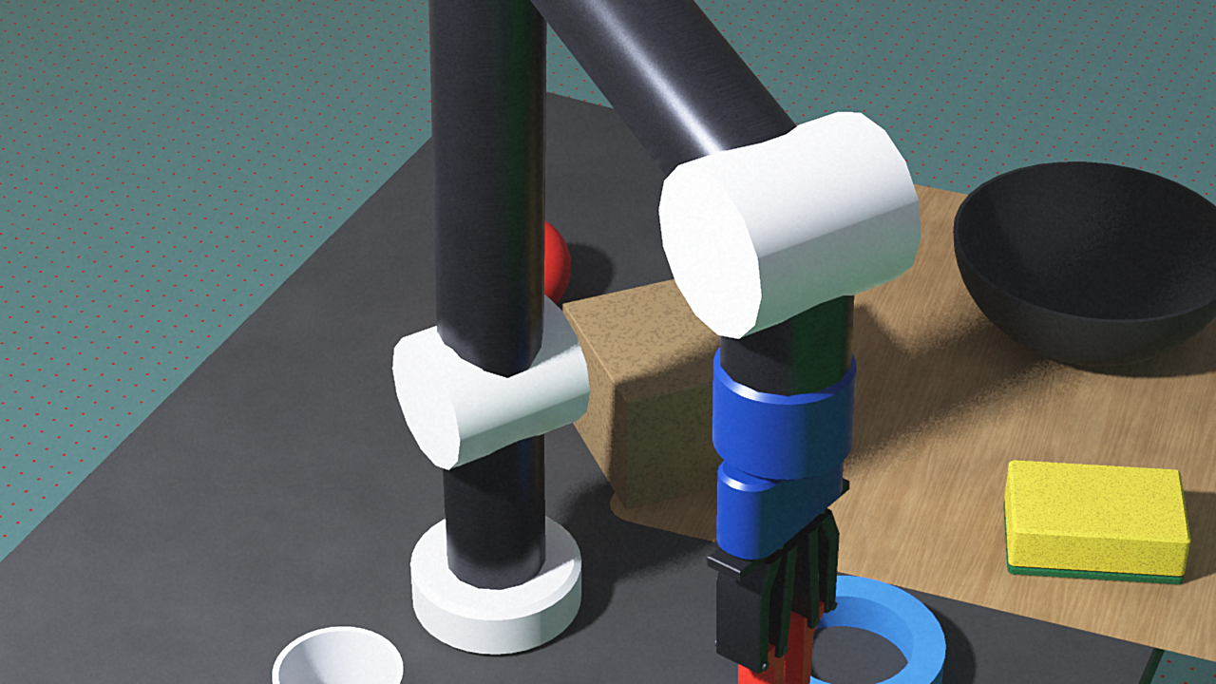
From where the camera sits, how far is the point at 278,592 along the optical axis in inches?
59.79

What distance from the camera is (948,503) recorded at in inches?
62.54

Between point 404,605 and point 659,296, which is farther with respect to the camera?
point 659,296

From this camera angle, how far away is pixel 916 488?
160.0 centimetres

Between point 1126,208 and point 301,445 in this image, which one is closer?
point 301,445

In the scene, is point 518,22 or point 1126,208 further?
point 1126,208

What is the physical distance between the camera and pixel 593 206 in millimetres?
1861

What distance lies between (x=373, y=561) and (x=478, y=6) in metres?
0.440

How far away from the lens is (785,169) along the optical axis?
3.447ft

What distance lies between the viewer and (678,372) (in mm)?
1554

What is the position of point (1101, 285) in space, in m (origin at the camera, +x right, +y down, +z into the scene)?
(0.349, -0.040, 1.772)

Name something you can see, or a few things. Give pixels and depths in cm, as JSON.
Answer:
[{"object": "sponge", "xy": [1095, 522], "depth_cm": 151.8}]

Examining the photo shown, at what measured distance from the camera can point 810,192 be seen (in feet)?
3.437

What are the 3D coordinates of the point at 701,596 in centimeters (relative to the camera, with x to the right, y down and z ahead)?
(5.7, 15.4, 151.8)

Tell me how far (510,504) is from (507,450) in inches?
1.58

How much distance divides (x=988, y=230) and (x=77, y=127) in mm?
2092

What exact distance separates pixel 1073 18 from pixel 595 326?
241.1 centimetres

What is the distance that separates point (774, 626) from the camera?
118.4 cm
